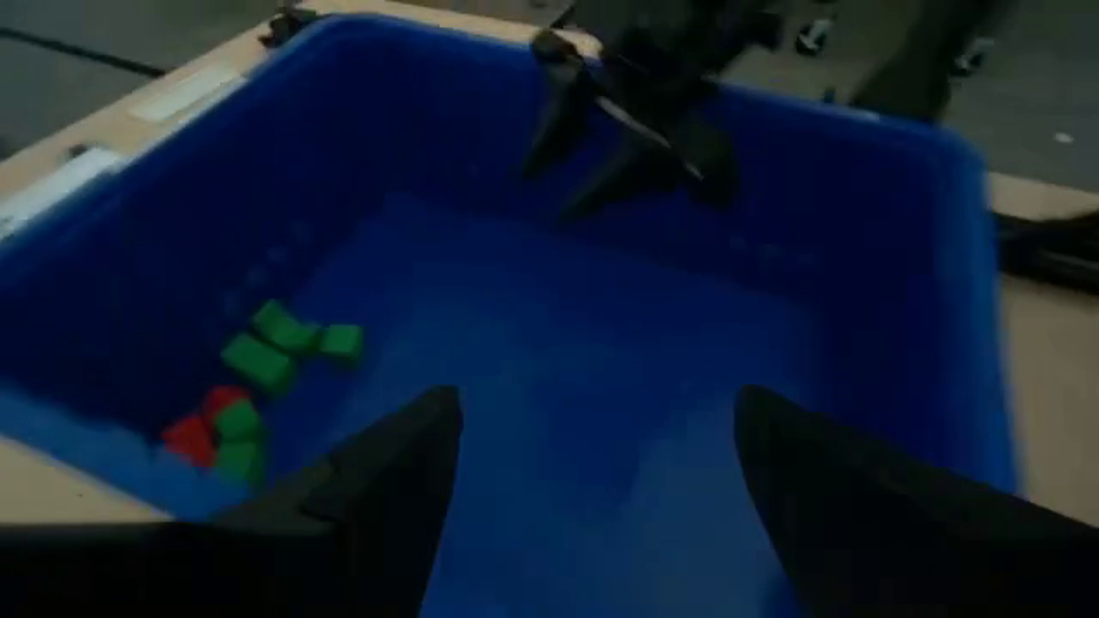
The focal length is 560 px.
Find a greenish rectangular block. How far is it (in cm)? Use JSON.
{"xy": [237, 462], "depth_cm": 42.1}
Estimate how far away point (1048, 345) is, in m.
0.519
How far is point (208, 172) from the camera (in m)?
0.427
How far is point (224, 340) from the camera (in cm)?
49.0
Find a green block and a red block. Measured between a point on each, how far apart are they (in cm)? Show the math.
Green block: pixel (253, 359), depth ≈ 48.2 cm
Red block: pixel (224, 395), depth ≈ 46.9 cm
Gap in the image plane ≈ 3.5 cm
Depth gap = 48.2 - 46.9 = 1.3 cm
Distance = √(gap in the image plane² + depth gap²) = √(3.5² + 1.3²) = 3.7 cm
